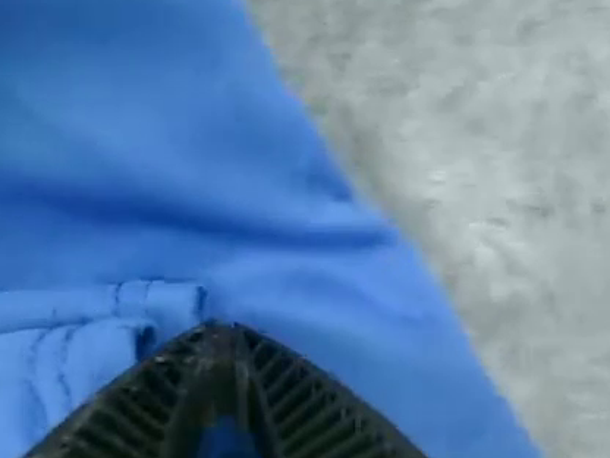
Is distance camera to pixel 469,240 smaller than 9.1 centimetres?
No.
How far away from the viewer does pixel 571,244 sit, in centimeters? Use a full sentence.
From the viewpoint of this photo, pixel 571,244 is 16.0 centimetres away.
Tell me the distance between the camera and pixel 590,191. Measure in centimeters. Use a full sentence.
The image puts pixel 590,191 at a depth of 15.7 centimetres.
